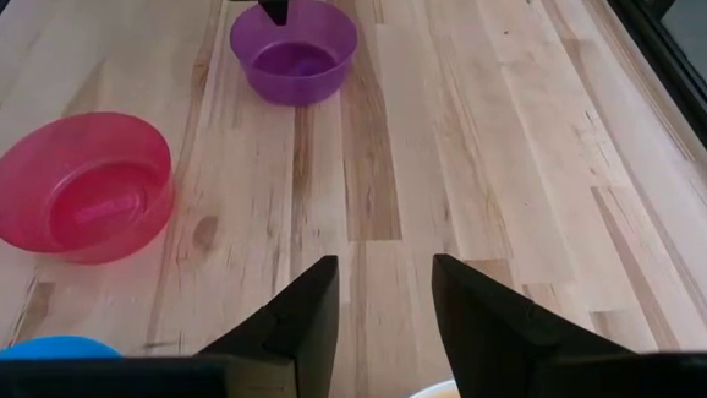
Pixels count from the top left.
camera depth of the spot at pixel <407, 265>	30.5 cm
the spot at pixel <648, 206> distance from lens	35.0 cm
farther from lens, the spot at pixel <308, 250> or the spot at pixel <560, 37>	the spot at pixel <560, 37>
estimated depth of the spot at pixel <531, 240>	32.3 cm
